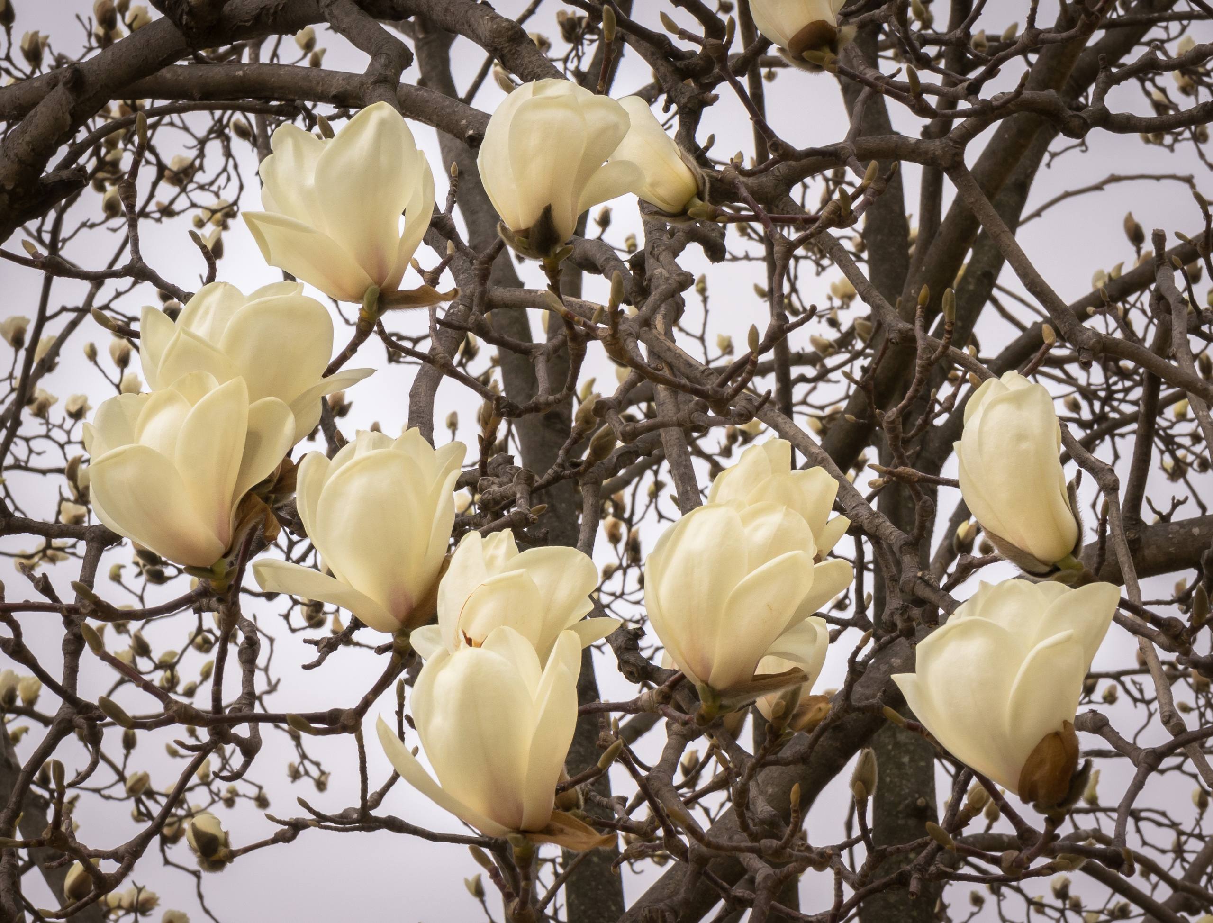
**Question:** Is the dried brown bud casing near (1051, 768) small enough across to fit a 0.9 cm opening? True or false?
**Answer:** false

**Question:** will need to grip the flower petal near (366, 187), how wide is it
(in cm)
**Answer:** about 4.3 cm

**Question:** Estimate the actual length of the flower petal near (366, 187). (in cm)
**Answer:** about 8.3 cm

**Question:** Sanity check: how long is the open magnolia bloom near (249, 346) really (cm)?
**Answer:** about 9.7 cm

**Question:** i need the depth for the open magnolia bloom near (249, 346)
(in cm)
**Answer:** about 66.5 cm

